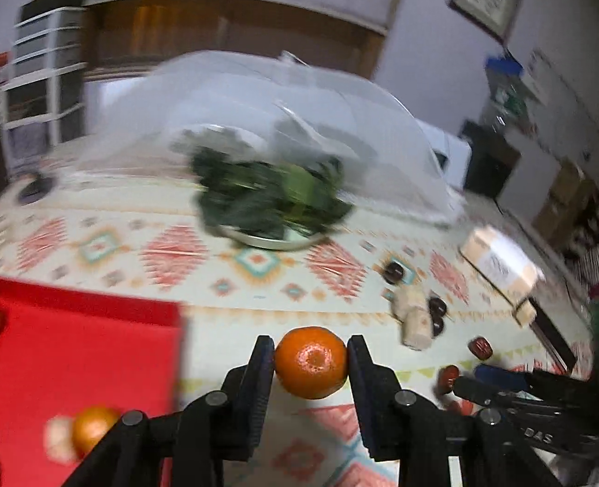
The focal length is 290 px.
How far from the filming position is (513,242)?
397 millimetres

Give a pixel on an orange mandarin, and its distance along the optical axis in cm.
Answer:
(311, 362), 10.1 cm

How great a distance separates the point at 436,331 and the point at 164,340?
25.7 cm

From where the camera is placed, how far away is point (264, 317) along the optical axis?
0.247 m

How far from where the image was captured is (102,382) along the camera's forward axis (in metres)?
0.155

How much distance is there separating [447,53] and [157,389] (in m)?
1.740

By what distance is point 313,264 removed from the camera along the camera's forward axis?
1.048ft

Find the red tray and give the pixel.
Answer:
[63,345]

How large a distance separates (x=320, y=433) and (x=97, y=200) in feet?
1.265

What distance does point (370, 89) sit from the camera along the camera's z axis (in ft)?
1.503

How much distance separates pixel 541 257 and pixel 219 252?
2.638 ft

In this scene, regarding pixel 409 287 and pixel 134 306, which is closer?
pixel 134 306

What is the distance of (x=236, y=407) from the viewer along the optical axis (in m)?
0.070

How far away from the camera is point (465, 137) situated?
141.2 cm

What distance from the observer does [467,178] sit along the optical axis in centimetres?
136.1

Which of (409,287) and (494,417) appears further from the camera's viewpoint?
(409,287)

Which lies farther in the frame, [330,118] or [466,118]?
[466,118]

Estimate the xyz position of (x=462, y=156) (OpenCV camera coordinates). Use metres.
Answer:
(0.638, -0.359, 0.965)

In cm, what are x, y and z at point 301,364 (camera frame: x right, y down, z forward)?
(0.0, 4.6, 10.1)
